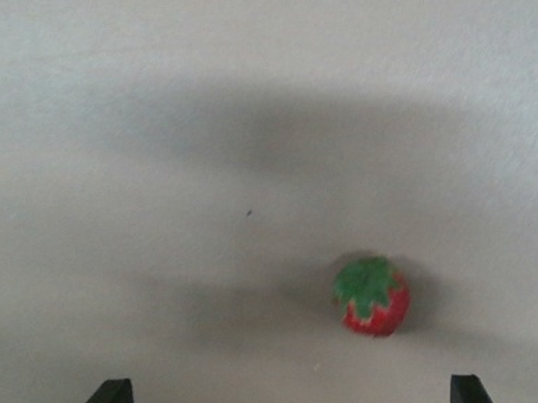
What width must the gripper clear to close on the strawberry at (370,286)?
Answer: roughly 3.0 centimeters
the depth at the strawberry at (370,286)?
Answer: roughly 21.2 centimeters
